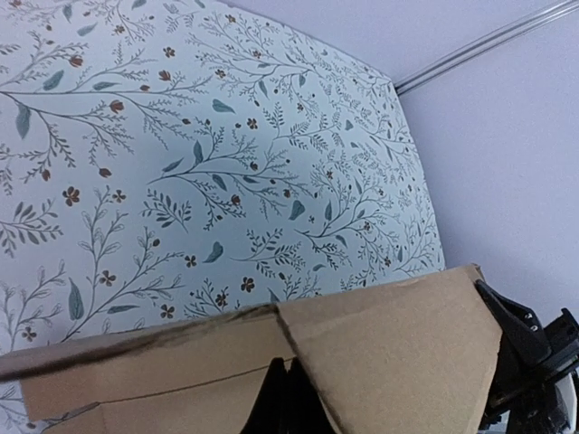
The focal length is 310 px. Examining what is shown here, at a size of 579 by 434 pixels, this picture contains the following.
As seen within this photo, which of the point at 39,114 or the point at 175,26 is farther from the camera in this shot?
the point at 175,26

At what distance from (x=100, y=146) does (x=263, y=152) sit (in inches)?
7.78

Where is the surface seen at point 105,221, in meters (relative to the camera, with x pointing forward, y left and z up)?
(0.242, 0.161, -0.008)

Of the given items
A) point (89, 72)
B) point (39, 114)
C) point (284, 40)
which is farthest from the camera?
point (284, 40)

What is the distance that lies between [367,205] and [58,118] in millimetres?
452

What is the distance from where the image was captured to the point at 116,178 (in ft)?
0.844

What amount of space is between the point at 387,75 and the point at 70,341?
2.744 feet

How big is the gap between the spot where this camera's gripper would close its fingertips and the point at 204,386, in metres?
0.174

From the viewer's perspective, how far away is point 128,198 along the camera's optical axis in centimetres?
26.1

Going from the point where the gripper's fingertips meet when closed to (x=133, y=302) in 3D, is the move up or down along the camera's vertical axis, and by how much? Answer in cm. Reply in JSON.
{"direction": "down", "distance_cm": 2.6}

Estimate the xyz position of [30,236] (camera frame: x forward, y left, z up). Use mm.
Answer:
(194, 212, -20)

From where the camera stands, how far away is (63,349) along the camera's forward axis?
0.613 ft

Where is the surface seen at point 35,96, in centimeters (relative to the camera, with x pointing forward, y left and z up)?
(21.4, 24.1, 11.2)

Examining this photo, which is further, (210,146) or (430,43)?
(430,43)

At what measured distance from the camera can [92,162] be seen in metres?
0.245

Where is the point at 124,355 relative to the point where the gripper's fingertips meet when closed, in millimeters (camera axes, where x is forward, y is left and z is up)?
(118, 133, -65)

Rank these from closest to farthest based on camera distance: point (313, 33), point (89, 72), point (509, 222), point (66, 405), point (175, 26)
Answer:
point (66, 405) → point (89, 72) → point (175, 26) → point (313, 33) → point (509, 222)

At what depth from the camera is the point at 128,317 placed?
23.3 centimetres

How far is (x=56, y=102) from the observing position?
228 mm

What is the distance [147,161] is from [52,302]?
0.527 ft

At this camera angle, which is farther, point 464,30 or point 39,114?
point 464,30

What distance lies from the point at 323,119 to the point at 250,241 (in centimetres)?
25.7

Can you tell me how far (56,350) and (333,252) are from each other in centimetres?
34.8

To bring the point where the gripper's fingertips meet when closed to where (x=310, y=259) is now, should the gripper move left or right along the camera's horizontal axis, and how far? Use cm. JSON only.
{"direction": "right", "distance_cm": 3.0}

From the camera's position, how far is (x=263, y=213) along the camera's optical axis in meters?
0.359

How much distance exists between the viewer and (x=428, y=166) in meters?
0.747

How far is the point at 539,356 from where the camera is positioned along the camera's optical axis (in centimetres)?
14.7
